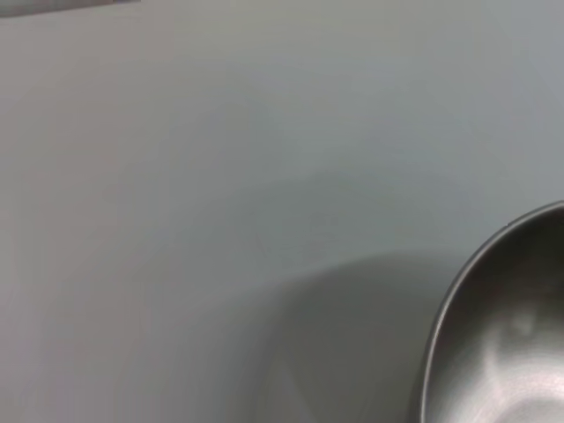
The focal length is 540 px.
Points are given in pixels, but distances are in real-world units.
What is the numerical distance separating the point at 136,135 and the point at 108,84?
0.140ft

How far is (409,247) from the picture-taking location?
11.44 inches

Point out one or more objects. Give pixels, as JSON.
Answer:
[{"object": "bowl", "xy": [511, 352]}]

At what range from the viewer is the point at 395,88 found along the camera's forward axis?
1.159 feet

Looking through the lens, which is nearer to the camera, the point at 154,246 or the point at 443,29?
the point at 154,246

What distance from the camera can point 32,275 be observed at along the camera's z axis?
0.264m

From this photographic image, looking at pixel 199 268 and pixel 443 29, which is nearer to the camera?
pixel 199 268

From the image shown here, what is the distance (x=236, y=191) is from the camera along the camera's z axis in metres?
0.300

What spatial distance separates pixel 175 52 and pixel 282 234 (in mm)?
147

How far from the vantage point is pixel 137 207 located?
0.952 ft

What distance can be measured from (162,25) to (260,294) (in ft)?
0.654

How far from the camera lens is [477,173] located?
32.2 centimetres

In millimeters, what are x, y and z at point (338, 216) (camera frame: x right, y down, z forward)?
(35, 1, 297)

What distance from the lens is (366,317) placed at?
26.9cm

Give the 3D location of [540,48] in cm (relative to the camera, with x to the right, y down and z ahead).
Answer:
(18.6, -11.6, 38.1)

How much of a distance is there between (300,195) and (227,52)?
0.116 meters

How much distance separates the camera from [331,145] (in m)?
0.324
